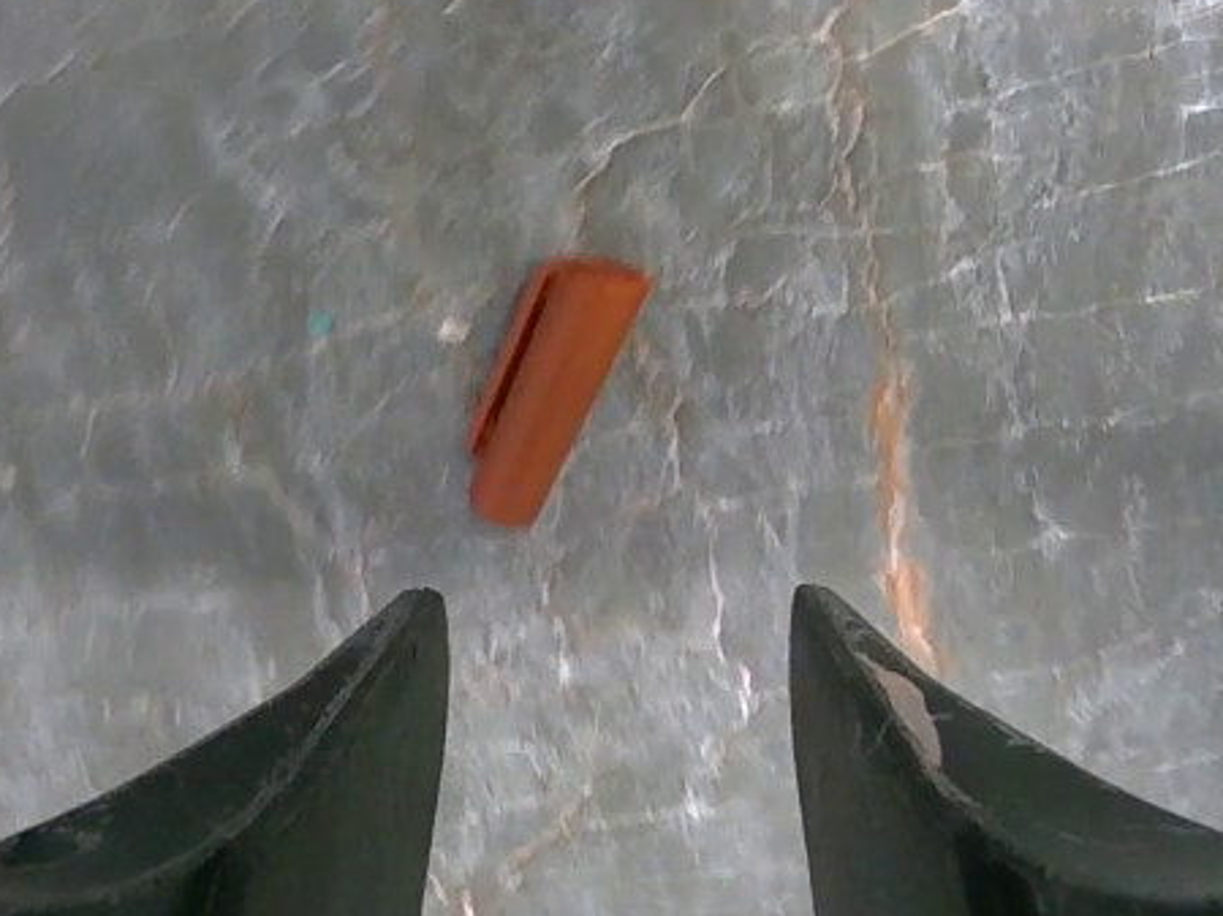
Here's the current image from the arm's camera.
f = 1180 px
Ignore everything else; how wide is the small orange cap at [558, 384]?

1.5 cm.

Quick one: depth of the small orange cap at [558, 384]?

16.4 cm.

